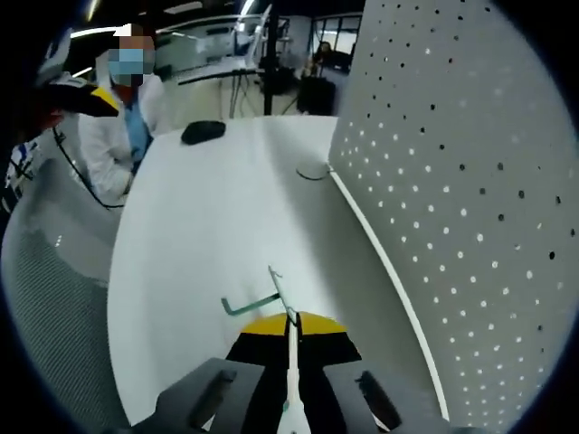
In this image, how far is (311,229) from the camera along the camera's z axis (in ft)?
0.793

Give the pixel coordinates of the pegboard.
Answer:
(470, 180)

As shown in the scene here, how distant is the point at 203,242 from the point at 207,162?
0.546 feet

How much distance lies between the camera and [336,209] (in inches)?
10.55

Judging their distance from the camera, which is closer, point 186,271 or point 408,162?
point 408,162

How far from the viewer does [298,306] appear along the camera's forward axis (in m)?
0.181

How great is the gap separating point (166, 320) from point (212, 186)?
19.7cm

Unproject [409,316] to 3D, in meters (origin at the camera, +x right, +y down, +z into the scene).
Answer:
(0.139, 0.111, 0.178)

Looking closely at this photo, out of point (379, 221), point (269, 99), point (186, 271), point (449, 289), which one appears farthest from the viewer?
point (269, 99)

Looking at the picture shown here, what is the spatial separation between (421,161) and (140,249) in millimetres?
334

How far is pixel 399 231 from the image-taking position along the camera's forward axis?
19.0 centimetres

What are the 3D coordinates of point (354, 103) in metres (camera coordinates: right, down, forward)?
(0.081, -0.159, 0.208)

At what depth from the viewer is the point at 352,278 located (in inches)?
8.15

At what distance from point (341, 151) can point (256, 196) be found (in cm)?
14.3

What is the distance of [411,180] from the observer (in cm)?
16.1

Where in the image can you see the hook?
(263,298)

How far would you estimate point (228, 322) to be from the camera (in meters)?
0.162

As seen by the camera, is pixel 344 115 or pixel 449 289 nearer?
pixel 449 289

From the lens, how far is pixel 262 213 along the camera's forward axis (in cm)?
24.8
